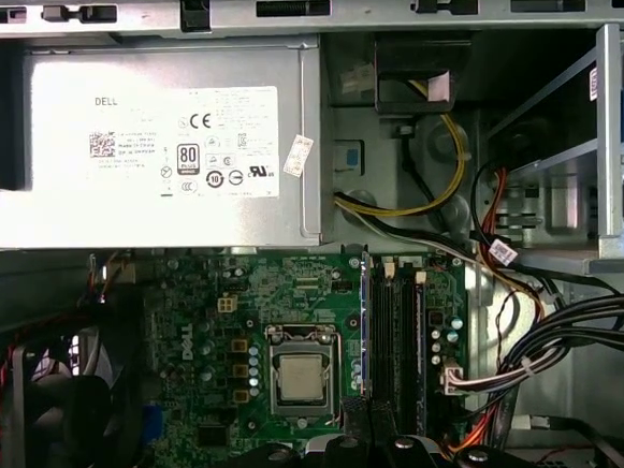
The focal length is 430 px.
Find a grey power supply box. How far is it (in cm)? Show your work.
Position in the image: (163, 144)
Endpoints: (24, 142), (325, 141)
Apparent span = sqrt((325 - 24)^2 + (142 - 141)^2) = 301 px
Physical span ≈ 11.9 cm
Depth = focal length * physical span / apparent span = 430 * 11.9 / 301 = 17.0 cm
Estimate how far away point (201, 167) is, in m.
0.17
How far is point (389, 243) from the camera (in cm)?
31.0
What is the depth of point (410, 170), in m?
0.31
